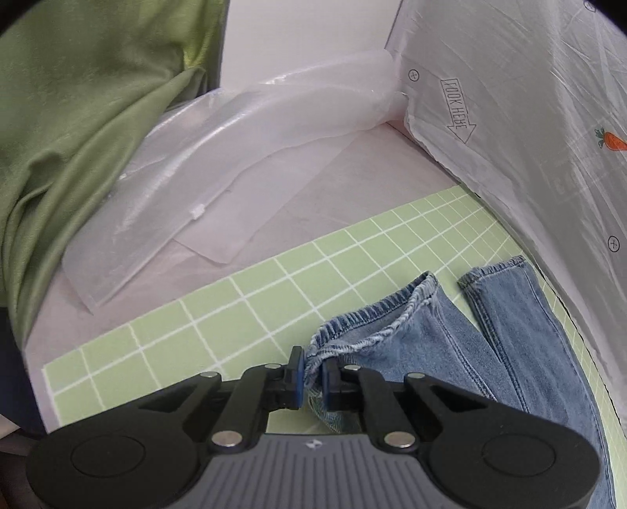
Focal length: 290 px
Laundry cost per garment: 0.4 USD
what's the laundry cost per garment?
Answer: 0.4 USD
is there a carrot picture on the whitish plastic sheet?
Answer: Yes, there's a small orange carrot printed near the right edge.
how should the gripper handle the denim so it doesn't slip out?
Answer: Pinch the thick hem firmly and lift slowly so the fabric doesn't slide free.
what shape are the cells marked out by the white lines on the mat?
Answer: Squares
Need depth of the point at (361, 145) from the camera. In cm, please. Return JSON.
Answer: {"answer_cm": 47.2}
